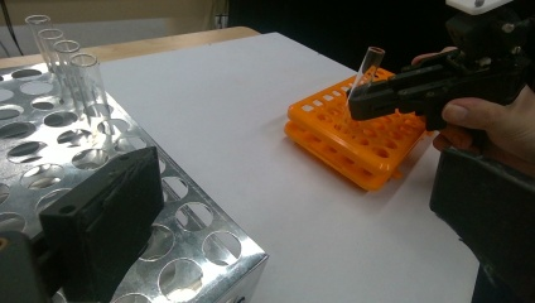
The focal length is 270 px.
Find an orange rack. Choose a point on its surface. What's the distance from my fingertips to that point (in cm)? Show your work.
Where the fingertips would meet: at (291, 156), depth ≈ 11.2 cm
Orange rack: at (362, 148), depth ≈ 26.8 cm
Ahead = object depth − fingertip depth = 26.8 − 11.2 = 15.6 cm
Right of the fingertips ≈ 8.4 cm
Down from the fingertips ≈ -0.5 cm
Straight-line distance = √(ahead² + right² + down²) = √(15.6² + 8.4² + (-0.5)²) = 17.7 cm
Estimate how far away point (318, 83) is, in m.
0.47
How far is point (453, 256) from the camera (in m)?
0.25
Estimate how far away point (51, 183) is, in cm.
14.4
